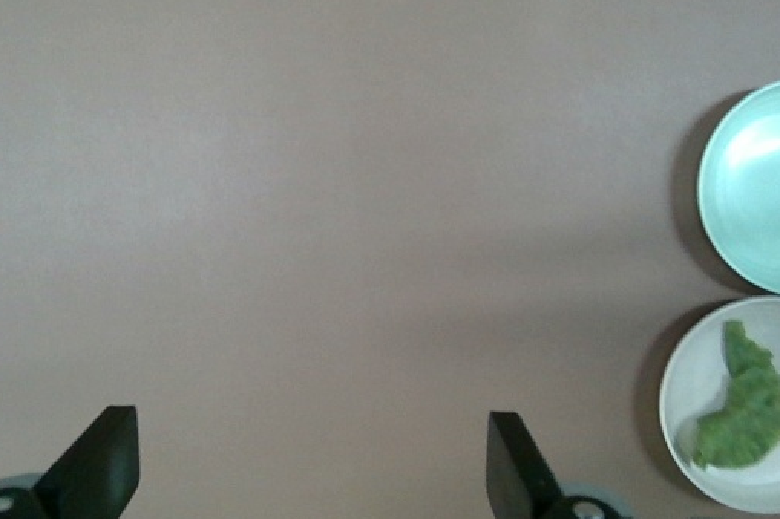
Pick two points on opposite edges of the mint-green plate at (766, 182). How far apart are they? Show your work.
Actual size ~ 18.3 cm
Edges: (766, 86), (766, 288)
Size in the image = 288 - 86 = 202 px
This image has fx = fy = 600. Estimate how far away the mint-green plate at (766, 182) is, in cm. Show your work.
Depth = focal length * actual size / size in the image = 600 * 18.3 / 202 = 54.4 cm
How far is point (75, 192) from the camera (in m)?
0.54
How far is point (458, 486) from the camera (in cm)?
55.4
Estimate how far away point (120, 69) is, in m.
0.54
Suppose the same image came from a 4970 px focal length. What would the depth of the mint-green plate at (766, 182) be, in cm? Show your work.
Depth = focal length * actual size / size in the image = 4970 * 18.3 / 202 = 450.3 cm
